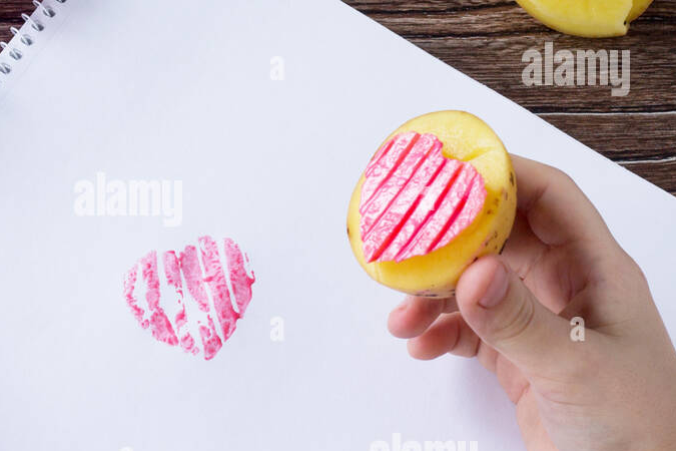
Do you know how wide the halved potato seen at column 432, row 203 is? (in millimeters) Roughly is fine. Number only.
57
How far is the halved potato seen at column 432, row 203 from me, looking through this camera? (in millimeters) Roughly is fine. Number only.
449
